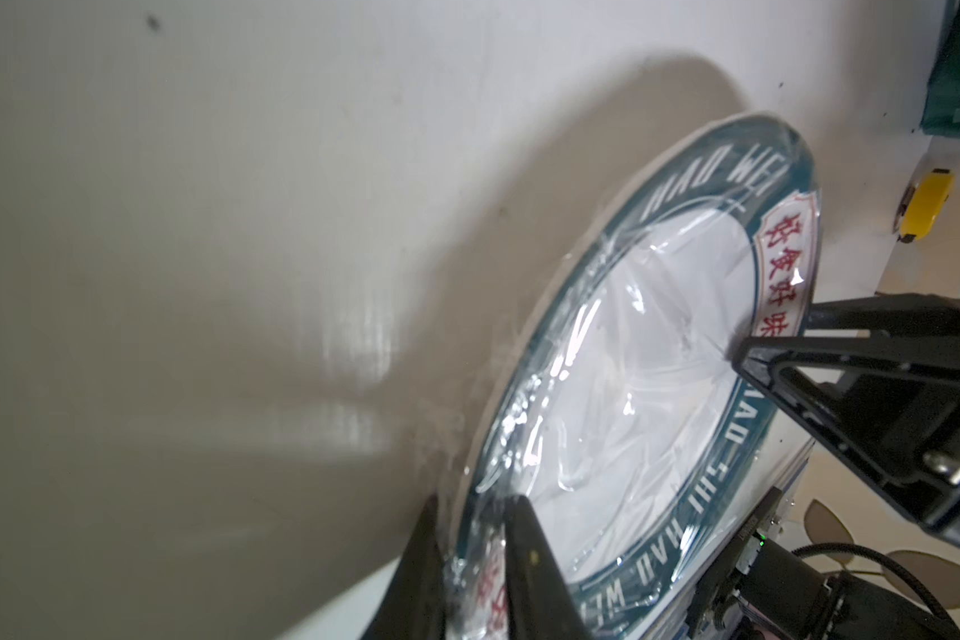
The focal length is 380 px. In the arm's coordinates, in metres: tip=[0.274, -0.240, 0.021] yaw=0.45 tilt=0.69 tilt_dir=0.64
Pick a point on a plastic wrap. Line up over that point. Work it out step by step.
Plastic wrap: at (625, 427)
Going straight down, the gripper lands at: (479, 514)
Gap right in the picture ≈ 0.059 m
Gap up in the picture ≈ -0.001 m
Picture right, in the arm's axes = (cos(yaw), sin(yaw)) = (cos(0.45), sin(0.45)) = (0.900, 0.435)
Picture up, in the arm's axes = (-sin(yaw), cos(yaw)) = (-0.435, 0.900)
Move = gap right × picture right + gap up × picture up = 0.059 × (0.900, 0.435) + (-0.001) × (-0.435, 0.900) = (0.054, 0.025) m
Goal = tip + move = (0.274, -0.240) + (0.054, 0.025) = (0.328, -0.215) m
Length of the move = √(0.054² + 0.025²) = 0.060 m
Lined up before the move (within 0.02 m)? 0.060 ≥ 0.02, so no
